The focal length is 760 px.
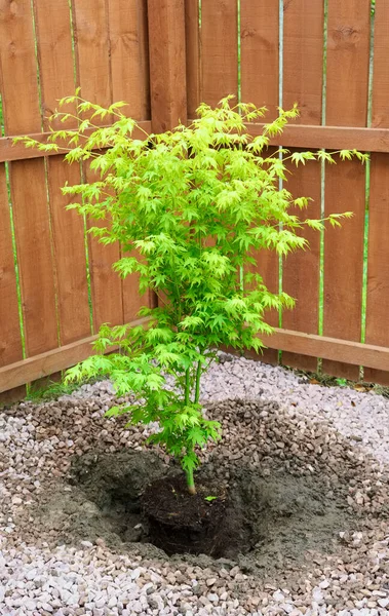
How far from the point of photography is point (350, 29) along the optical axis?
3.86 meters

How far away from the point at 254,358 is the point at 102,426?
4.18ft

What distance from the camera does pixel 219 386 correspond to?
14.2 ft

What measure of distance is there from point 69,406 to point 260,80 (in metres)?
2.06

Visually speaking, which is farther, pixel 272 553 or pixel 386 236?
pixel 386 236

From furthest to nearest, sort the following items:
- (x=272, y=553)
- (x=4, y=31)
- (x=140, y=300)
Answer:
(x=140, y=300)
(x=4, y=31)
(x=272, y=553)

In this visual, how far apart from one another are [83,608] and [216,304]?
46.8 inches

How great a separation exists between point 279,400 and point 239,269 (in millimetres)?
902

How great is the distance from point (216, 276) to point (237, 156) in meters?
0.46

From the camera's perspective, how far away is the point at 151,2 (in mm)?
4305

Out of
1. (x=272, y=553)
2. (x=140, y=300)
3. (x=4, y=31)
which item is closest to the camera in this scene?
(x=272, y=553)

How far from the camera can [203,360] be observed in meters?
3.06

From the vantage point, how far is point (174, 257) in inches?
113

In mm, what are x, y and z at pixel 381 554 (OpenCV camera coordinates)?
(688, 910, 2805)

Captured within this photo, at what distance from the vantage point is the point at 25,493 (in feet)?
10.7

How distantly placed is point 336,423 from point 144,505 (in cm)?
113

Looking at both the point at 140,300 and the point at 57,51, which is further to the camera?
the point at 140,300

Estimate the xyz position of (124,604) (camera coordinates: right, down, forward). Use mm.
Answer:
(-238, 1010, 2596)

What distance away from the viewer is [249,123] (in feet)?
14.0

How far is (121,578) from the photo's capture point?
2697 millimetres

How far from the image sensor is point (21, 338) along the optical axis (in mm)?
4059

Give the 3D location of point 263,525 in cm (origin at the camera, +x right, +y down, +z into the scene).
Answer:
(28, 90, 314)

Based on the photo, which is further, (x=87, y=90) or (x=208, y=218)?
(x=87, y=90)
